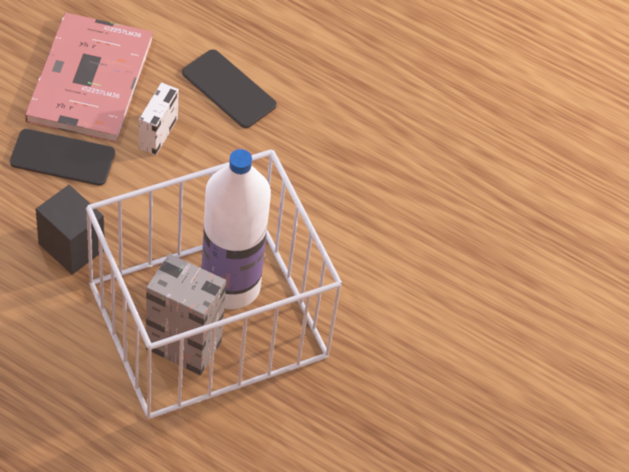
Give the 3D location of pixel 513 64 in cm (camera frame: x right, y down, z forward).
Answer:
(32.0, -27.5, 291.8)

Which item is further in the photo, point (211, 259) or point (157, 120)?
point (157, 120)

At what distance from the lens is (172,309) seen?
2.447m

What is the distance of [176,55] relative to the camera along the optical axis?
9.424ft

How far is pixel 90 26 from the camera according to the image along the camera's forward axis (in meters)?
2.866

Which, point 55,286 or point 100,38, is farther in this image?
point 100,38

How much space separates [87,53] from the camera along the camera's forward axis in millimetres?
2835

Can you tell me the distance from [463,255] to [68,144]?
2.038 feet

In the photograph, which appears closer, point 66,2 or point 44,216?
point 44,216

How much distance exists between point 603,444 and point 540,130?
0.549 metres

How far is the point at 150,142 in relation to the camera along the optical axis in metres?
2.739

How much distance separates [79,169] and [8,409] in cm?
41.2

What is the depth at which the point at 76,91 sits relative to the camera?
9.162 ft

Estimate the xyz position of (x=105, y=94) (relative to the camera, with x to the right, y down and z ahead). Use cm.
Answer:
(-32.2, -21.9, 279.5)

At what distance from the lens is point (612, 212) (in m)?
2.773

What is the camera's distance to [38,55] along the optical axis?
9.350ft

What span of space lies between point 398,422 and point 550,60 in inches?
28.26
